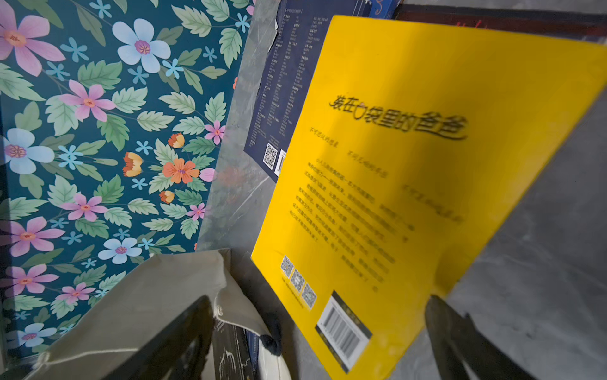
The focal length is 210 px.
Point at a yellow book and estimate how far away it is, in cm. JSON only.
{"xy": [439, 114], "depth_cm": 10.5}
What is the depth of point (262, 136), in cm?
26.0
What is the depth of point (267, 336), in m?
0.263
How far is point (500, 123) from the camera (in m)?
0.090
